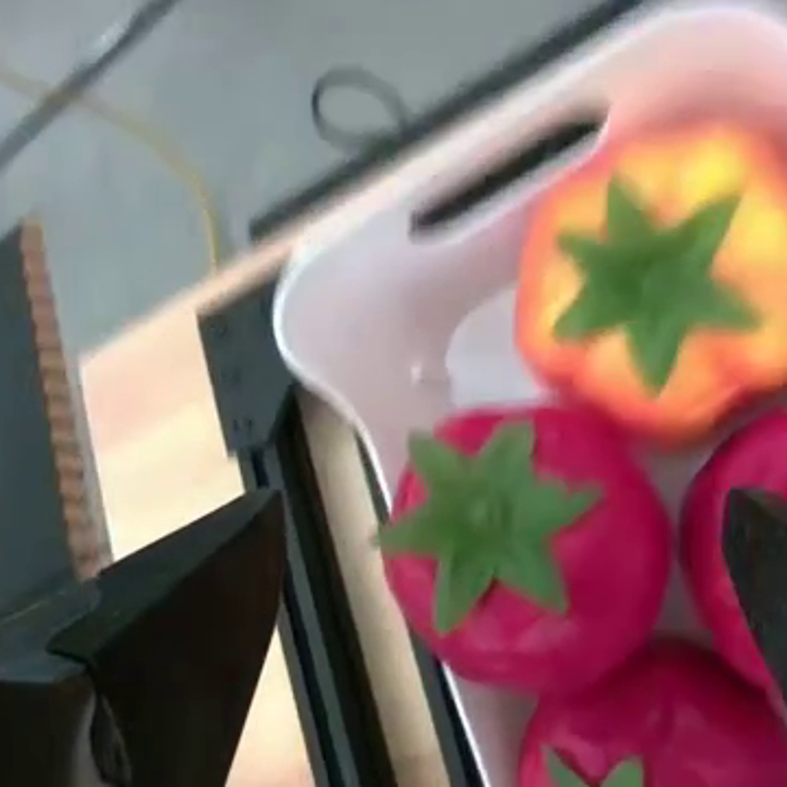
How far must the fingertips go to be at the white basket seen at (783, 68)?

approx 11.0 centimetres

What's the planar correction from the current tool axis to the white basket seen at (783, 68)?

5.9 centimetres to the right; 7.0 centimetres up

